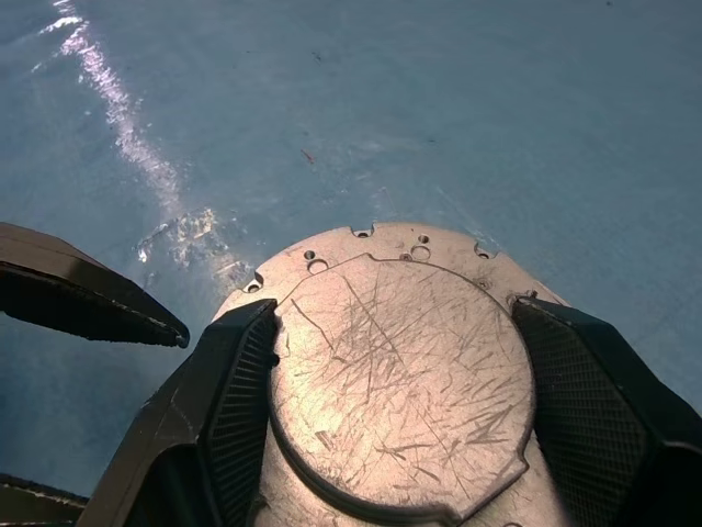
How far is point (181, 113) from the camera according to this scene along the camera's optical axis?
0.767ft

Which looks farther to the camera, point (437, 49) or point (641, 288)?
point (437, 49)

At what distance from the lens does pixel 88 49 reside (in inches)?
10.98

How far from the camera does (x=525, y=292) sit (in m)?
0.103

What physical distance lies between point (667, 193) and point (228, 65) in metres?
0.240

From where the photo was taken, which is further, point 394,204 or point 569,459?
point 394,204

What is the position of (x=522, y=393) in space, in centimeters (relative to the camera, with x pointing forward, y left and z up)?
(8.2, -3.4, -2.4)

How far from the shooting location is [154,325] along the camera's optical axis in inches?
4.35

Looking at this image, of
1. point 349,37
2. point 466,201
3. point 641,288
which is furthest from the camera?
point 349,37

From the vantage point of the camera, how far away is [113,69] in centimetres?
26.4

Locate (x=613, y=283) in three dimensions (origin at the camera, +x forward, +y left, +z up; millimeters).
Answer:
(160, -101, -7)

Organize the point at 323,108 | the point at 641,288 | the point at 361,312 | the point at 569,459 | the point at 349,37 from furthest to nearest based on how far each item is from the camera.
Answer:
the point at 349,37
the point at 323,108
the point at 641,288
the point at 361,312
the point at 569,459

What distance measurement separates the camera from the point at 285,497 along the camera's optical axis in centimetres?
7.8

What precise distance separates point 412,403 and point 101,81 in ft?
0.887

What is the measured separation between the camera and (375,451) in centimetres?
7.8

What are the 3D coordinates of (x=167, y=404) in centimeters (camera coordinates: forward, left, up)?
(6.7, 2.7, -2.2)

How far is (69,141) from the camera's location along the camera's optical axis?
224mm

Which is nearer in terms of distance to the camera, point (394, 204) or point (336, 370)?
point (336, 370)

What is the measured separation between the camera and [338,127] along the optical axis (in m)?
0.220

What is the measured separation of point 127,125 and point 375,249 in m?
0.185

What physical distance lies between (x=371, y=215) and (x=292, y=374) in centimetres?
10.7

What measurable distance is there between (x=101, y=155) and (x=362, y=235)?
0.548ft

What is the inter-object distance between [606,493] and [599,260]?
122 mm
